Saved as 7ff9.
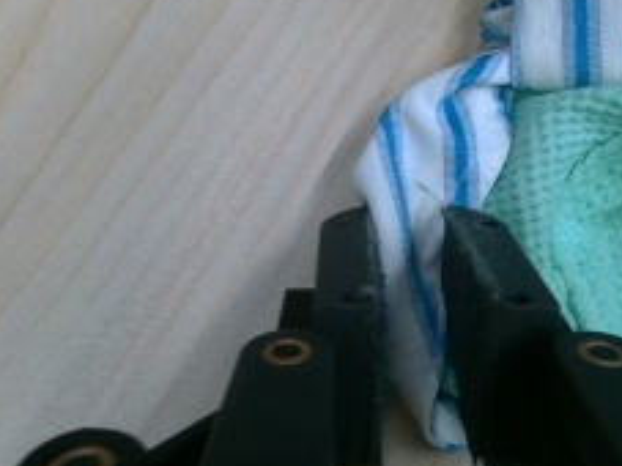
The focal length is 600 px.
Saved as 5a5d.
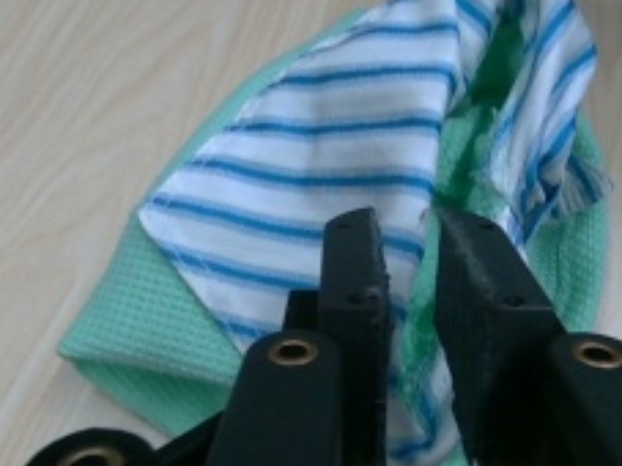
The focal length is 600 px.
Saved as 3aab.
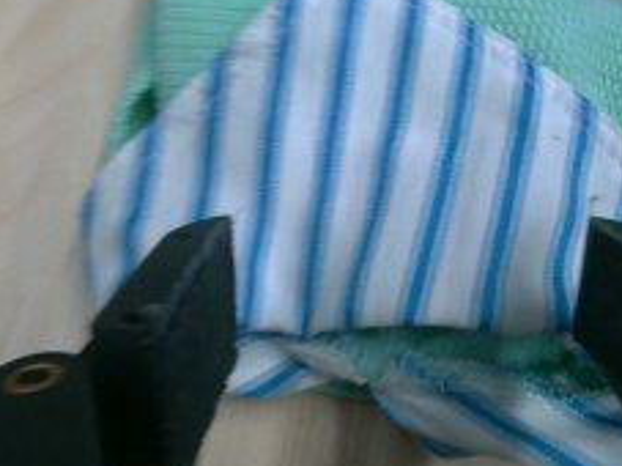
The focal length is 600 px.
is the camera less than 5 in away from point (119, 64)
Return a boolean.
false

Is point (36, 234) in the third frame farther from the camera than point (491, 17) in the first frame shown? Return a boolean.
true

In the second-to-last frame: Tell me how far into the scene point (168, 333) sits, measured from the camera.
~6 in

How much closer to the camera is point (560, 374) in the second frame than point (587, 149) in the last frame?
2 in

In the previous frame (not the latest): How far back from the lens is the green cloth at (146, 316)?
~6 in

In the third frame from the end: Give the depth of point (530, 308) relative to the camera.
~3 in

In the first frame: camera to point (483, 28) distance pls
~5 in

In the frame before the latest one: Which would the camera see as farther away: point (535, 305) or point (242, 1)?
point (242, 1)

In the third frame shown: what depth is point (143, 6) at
~7 in

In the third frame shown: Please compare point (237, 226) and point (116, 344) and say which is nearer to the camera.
point (116, 344)

